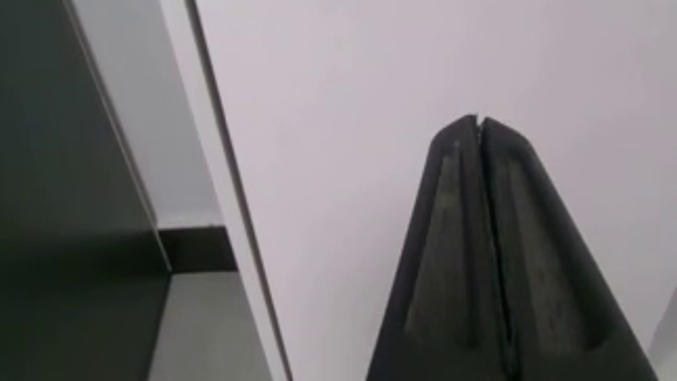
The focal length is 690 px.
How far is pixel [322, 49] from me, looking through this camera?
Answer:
268 millimetres
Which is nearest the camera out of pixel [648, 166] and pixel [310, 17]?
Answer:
pixel [310, 17]
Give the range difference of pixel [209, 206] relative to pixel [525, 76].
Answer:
417 millimetres
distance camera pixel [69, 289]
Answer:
529 millimetres
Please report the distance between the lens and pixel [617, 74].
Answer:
273 millimetres
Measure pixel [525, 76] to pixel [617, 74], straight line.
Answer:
39 millimetres
